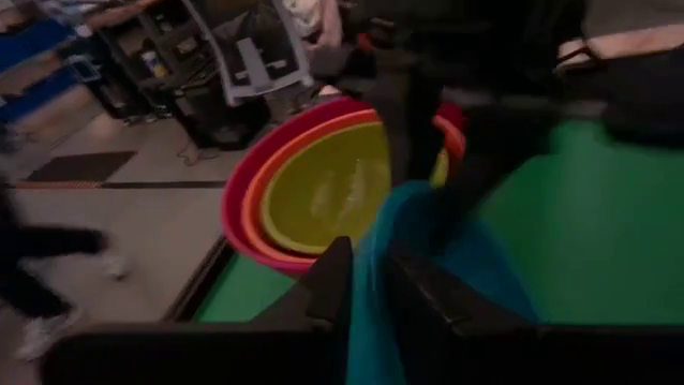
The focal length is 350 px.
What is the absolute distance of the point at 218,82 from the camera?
7.174ft

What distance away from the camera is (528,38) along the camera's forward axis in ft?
0.47

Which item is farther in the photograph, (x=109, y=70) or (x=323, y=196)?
(x=109, y=70)

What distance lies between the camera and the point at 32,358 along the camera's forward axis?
156.9 cm

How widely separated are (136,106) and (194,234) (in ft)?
7.61

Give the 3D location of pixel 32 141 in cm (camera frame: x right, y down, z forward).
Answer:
(-369.6, -61.5, 414.1)

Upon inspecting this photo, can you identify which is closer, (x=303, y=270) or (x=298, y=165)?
(x=303, y=270)

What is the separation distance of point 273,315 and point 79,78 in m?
4.38

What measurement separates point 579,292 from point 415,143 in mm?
205

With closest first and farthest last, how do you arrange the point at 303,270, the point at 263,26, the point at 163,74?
the point at 303,270, the point at 263,26, the point at 163,74

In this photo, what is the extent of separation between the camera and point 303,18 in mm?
1636

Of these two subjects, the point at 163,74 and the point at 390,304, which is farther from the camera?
the point at 163,74

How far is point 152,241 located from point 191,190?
17.06 inches

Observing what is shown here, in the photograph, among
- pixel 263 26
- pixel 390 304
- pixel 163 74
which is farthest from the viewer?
pixel 163 74

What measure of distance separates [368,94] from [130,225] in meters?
2.45

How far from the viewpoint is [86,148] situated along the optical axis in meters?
3.61

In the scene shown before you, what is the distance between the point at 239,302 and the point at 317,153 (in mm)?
184

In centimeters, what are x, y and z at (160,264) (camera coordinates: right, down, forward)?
(-94.9, 37.6, 180.8)

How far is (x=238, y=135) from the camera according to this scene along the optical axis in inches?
94.28

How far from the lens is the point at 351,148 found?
1.296ft

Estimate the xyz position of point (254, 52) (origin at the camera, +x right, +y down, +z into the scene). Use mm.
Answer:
(-434, -698, 1730)

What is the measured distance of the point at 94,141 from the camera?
3708 millimetres

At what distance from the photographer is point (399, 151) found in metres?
0.17
